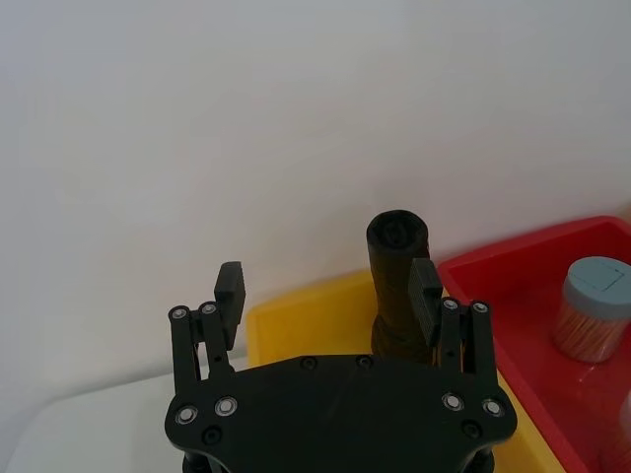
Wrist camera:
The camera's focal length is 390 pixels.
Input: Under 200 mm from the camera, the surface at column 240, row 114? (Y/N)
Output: N.
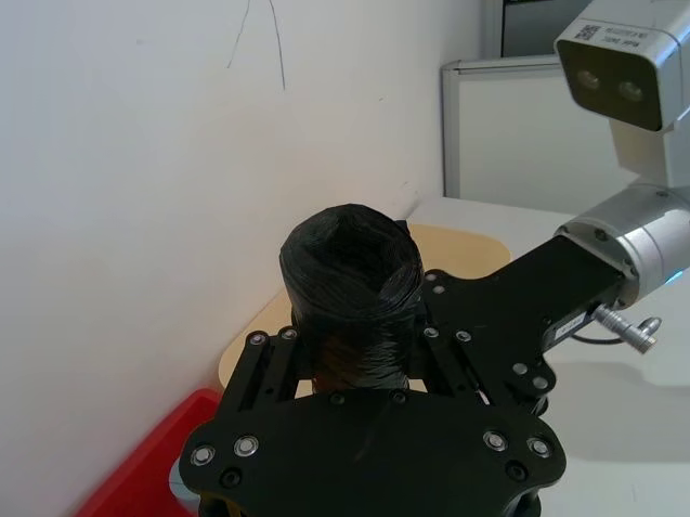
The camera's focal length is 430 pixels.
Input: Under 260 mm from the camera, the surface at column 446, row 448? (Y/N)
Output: Y.
